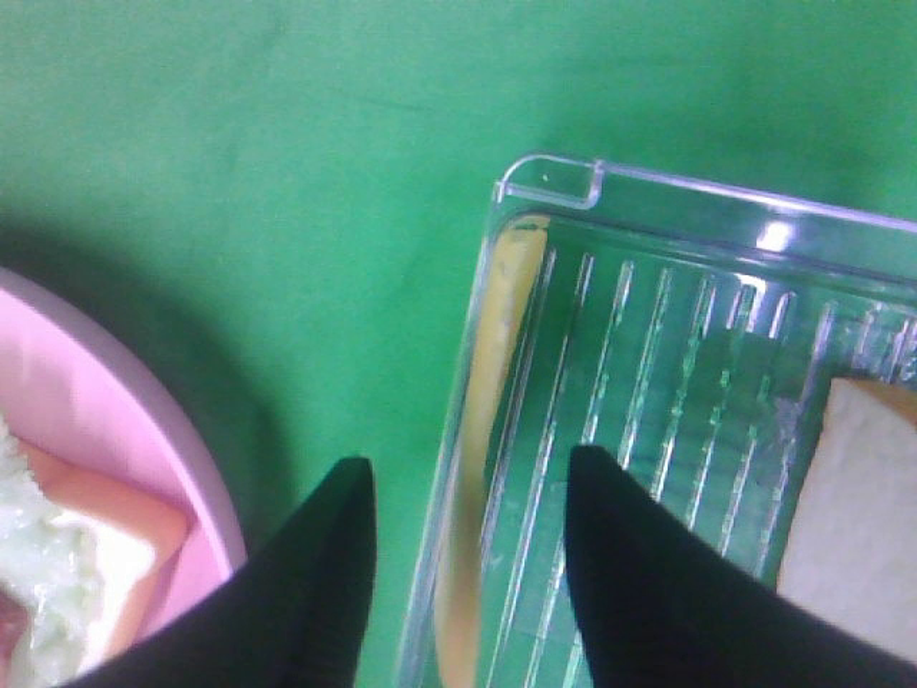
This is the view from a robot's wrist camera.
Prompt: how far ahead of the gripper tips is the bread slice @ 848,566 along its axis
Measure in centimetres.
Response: 3.6 centimetres

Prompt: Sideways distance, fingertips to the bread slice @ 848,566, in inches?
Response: right: 3.7 inches

